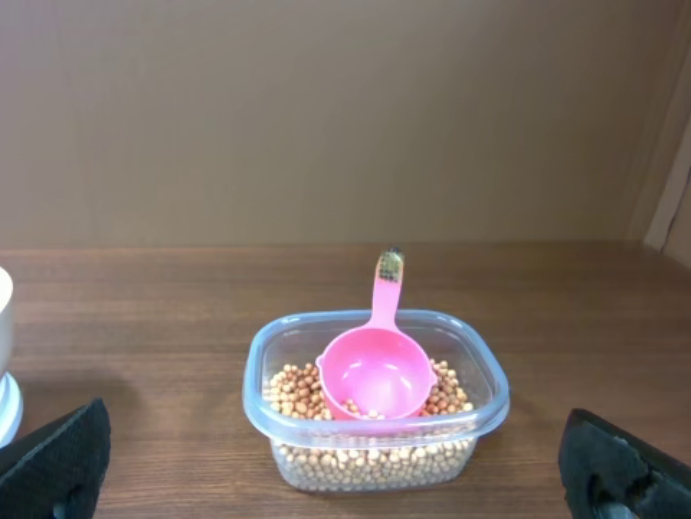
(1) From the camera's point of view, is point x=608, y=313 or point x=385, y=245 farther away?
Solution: Point x=385, y=245.
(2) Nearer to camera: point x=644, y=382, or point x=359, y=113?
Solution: Point x=644, y=382.
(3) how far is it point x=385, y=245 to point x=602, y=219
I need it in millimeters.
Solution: 326 mm.
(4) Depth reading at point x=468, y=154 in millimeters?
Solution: 615 mm.
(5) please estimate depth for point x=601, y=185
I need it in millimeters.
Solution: 659 mm.
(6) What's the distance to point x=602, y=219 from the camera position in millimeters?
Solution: 685 mm.
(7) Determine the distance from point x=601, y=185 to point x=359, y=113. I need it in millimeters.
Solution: 361 mm.
